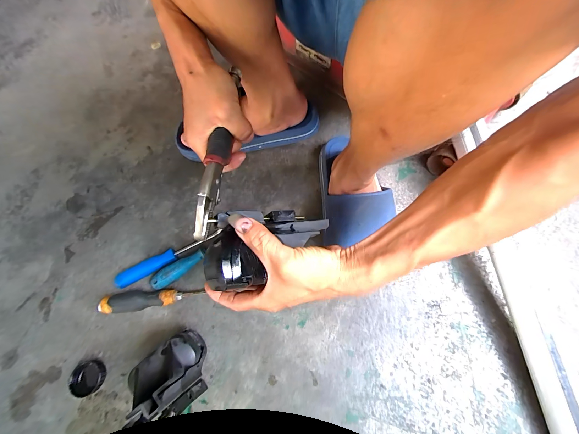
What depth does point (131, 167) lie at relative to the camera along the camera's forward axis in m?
0.490

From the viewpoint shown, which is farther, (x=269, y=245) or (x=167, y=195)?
(x=167, y=195)

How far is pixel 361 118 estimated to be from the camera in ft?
0.766

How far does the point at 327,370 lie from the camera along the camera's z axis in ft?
1.186

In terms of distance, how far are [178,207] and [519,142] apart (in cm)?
47.5

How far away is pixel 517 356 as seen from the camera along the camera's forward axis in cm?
35.9

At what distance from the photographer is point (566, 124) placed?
0.562 feet

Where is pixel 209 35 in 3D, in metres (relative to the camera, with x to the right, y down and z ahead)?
(-0.092, -0.208, 0.279)

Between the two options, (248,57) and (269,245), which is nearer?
(269,245)

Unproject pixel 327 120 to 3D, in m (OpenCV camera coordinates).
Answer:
(0.079, -0.202, 0.512)

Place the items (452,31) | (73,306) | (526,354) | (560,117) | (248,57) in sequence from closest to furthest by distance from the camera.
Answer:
(452,31) → (560,117) → (248,57) → (526,354) → (73,306)

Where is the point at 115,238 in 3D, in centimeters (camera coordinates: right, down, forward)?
(-31.3, 3.9, 43.8)

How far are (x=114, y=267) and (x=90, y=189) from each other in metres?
0.169

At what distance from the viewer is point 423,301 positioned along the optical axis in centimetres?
39.3

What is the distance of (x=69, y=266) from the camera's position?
420 millimetres

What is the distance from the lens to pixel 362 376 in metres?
0.358

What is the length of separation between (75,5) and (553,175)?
1.072m

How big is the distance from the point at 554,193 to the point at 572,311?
1.197 feet

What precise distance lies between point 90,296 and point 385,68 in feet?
1.696

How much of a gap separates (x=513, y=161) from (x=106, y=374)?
548mm

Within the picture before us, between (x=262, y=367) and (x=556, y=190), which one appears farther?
(x=262, y=367)

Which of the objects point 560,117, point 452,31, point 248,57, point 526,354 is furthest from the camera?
point 526,354

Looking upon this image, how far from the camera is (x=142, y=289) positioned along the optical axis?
0.408 m
